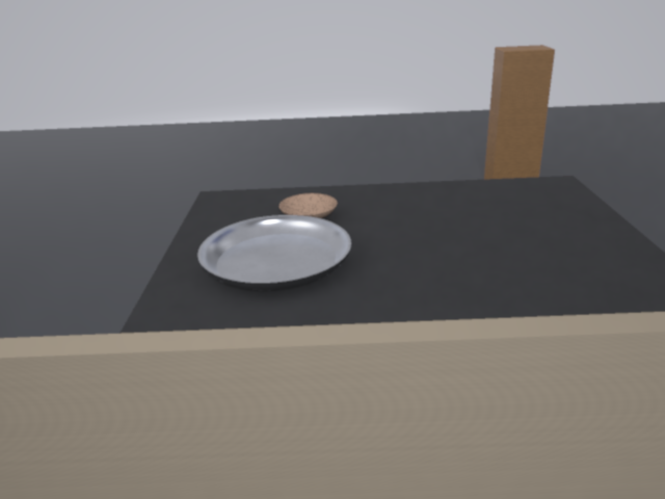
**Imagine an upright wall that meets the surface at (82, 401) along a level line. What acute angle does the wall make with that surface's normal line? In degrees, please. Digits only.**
90

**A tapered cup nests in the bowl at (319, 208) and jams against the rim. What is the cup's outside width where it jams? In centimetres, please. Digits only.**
10.3

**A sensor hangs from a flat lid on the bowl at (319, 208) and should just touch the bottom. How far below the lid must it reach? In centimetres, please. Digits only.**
2.7

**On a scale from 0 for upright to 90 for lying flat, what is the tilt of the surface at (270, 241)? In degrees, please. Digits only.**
90

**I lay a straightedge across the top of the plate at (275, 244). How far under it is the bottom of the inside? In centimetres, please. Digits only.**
2.5

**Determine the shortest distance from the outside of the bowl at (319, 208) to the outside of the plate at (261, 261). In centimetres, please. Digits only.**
0.9

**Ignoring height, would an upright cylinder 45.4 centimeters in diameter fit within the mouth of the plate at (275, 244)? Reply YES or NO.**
NO.

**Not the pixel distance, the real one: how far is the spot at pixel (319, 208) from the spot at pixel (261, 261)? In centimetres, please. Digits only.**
22.5

